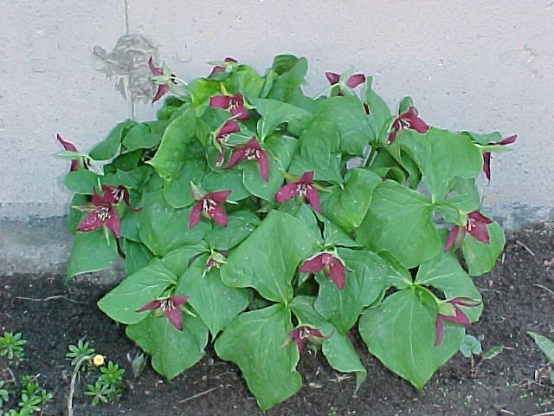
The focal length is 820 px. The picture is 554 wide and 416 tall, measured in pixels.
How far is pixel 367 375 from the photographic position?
7.91ft

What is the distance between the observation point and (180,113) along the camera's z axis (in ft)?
7.33

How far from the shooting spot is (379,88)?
271 centimetres

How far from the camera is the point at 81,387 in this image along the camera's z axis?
2.38m

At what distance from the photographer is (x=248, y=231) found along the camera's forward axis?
212 cm

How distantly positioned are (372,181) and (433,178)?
17cm

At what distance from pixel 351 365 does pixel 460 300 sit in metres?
0.32

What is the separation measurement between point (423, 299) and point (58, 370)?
1.11 metres

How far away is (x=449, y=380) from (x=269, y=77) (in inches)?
40.3

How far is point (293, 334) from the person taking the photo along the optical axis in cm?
200

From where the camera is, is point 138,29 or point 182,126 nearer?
point 182,126

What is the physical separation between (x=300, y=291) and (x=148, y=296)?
0.42 meters

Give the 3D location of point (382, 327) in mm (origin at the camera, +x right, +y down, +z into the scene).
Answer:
(266, 301, 2078)

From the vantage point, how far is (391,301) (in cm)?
208

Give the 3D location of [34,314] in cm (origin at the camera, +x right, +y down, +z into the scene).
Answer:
(-78, 34, 264)

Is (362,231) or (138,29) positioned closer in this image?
(362,231)

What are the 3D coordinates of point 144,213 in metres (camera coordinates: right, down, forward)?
(-0.35, 0.01, 2.17)

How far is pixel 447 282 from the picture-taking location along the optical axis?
7.05ft

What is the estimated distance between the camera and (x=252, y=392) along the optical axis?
2.13m

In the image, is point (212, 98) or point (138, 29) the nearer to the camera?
point (212, 98)

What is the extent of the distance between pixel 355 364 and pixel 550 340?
0.78 metres
